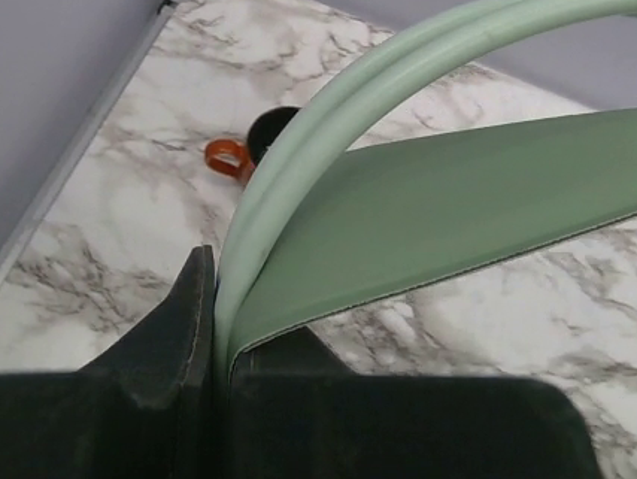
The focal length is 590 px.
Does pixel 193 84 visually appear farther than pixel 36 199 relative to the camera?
Yes

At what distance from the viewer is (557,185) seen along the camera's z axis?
9.6 centimetres

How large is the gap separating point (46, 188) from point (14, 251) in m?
0.060

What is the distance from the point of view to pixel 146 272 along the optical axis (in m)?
0.462

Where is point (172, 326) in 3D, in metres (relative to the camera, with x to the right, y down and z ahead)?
(-0.025, 0.015, 0.099)

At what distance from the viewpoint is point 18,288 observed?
440 mm

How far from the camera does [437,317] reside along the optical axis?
0.491 m

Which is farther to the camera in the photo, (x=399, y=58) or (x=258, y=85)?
(x=258, y=85)

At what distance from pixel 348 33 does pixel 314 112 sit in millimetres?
502

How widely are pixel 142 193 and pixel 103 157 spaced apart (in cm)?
4.8

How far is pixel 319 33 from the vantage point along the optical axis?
1.855ft

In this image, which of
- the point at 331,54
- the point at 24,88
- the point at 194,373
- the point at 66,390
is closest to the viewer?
the point at 66,390

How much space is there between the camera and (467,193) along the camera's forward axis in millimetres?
99

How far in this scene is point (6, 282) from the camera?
17.33 inches

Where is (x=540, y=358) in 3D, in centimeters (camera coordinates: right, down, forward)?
(17.8, 9.5, 49.4)

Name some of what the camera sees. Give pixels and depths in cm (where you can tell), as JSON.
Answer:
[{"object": "dark mug", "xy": [272, 133]}, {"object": "headband", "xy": [382, 87], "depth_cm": 9.5}]

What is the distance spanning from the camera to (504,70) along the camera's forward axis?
0.587 meters
